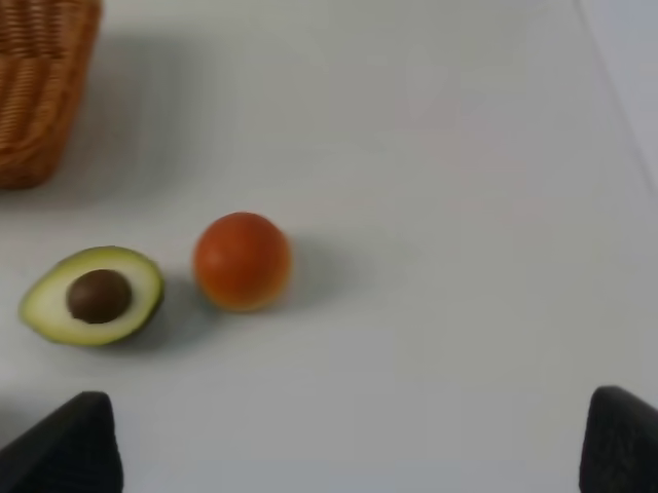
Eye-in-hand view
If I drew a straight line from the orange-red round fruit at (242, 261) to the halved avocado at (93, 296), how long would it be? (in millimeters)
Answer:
93 mm
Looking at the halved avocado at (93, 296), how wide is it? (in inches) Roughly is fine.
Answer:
3 in
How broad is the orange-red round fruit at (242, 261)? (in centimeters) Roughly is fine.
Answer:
6 cm
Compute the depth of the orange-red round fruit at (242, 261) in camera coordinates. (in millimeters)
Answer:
389 mm
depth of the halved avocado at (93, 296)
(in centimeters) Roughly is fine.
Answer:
38 cm
